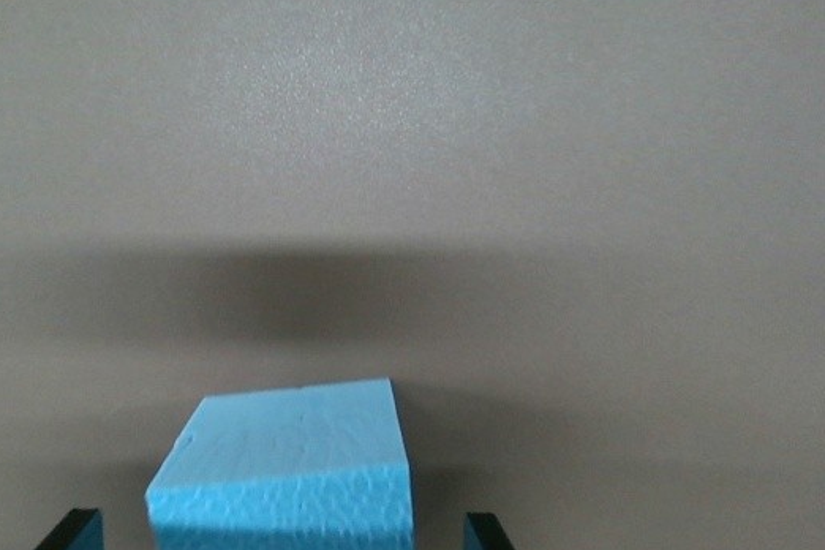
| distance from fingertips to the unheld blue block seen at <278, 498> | 3.6 centimetres |
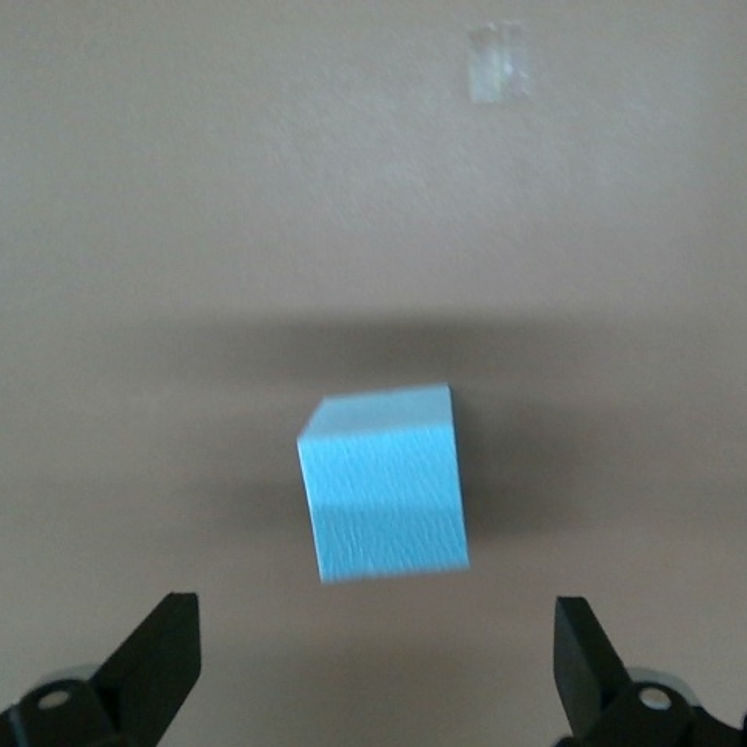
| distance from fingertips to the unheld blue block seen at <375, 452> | 7.2 centimetres |
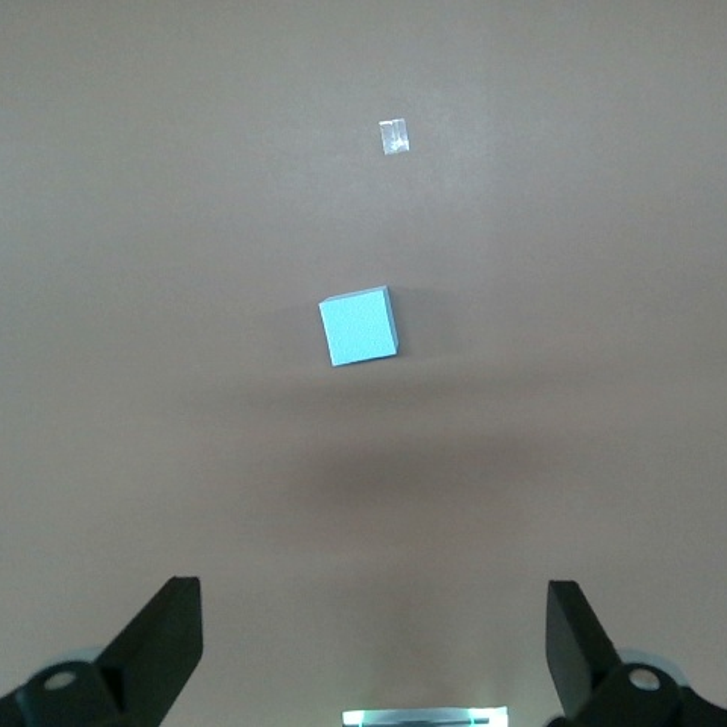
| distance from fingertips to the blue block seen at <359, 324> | 40.7 centimetres |
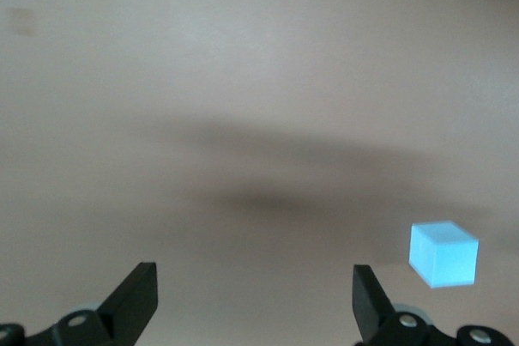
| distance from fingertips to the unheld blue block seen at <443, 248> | 31.3 centimetres |
